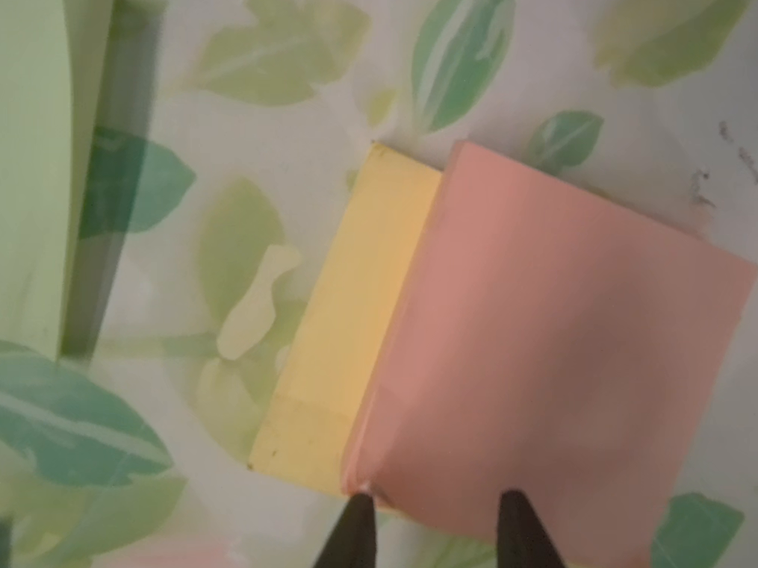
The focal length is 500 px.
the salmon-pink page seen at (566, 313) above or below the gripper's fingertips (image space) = above
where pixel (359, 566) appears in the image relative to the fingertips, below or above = below
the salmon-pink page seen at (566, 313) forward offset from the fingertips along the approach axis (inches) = 1.0
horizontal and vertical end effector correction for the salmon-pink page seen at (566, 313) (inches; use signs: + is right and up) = (+1.1, +0.9)
